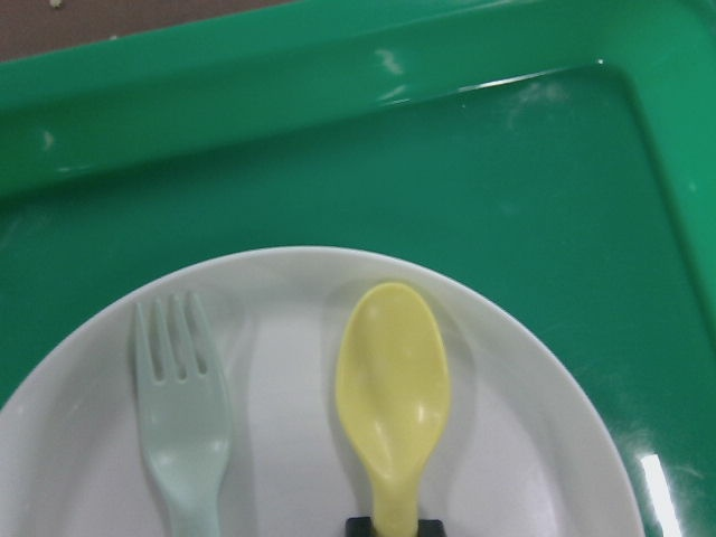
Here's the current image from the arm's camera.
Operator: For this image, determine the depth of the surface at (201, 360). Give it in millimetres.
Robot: Around 150 millimetres.
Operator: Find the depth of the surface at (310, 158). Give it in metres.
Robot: 0.168 metres, roughly.
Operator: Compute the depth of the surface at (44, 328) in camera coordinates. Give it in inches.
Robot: I'd say 6.1 inches.
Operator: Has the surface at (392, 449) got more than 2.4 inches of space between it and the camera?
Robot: yes
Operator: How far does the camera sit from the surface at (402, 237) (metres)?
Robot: 0.168 metres, roughly.
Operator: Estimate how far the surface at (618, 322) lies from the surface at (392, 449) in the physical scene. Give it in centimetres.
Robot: roughly 8.5 centimetres
